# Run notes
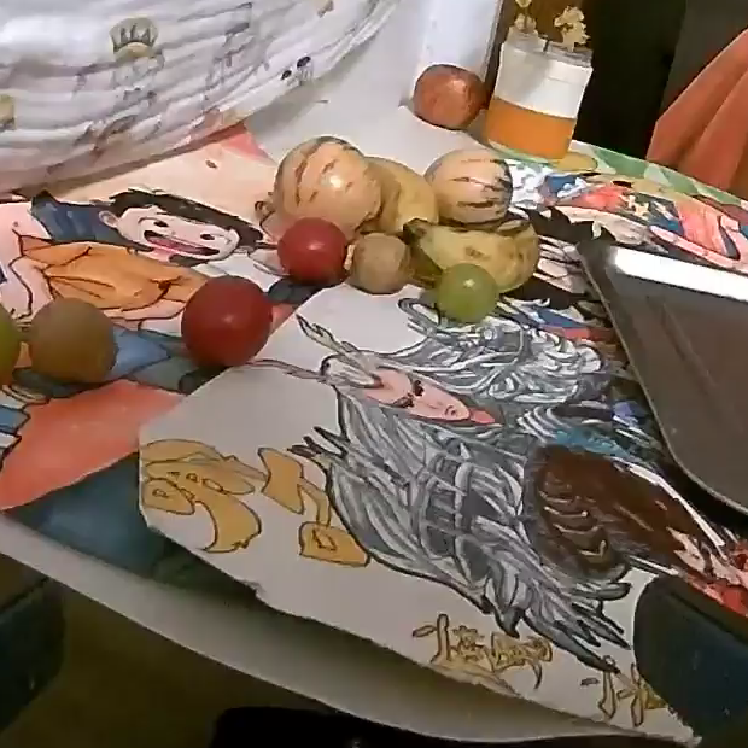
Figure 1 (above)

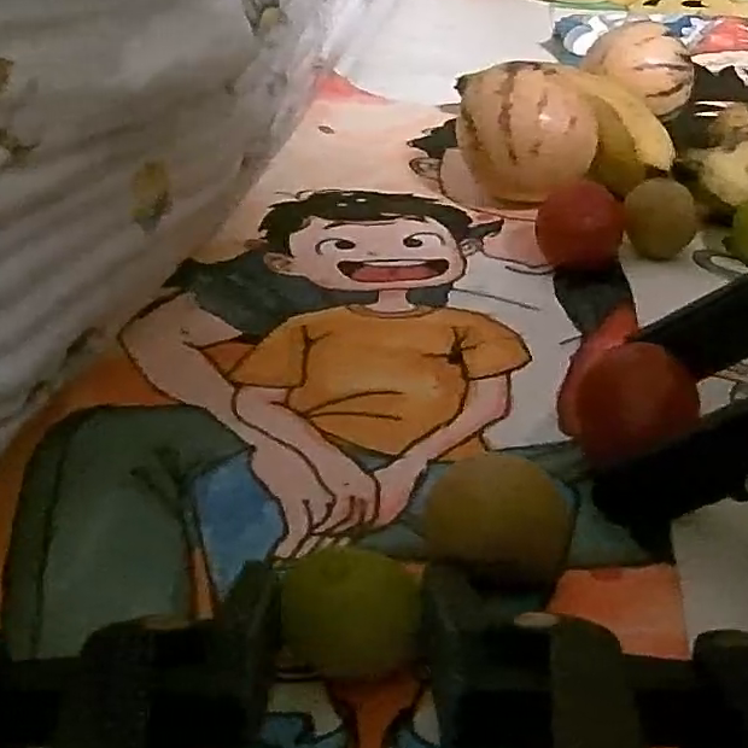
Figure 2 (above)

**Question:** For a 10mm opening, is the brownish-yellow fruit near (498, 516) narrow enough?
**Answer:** No.

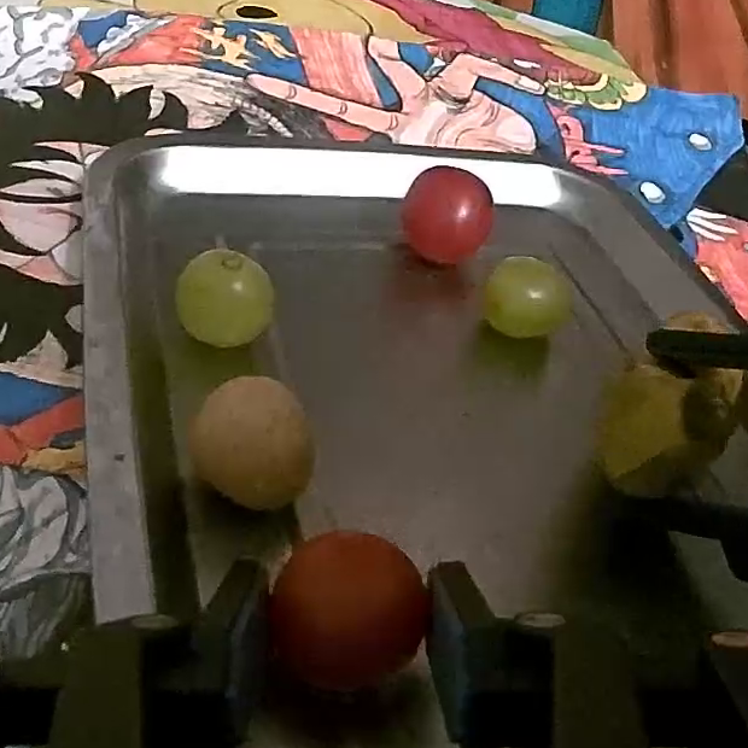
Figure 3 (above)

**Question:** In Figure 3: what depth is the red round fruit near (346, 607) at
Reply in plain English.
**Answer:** Maybe 139mm.

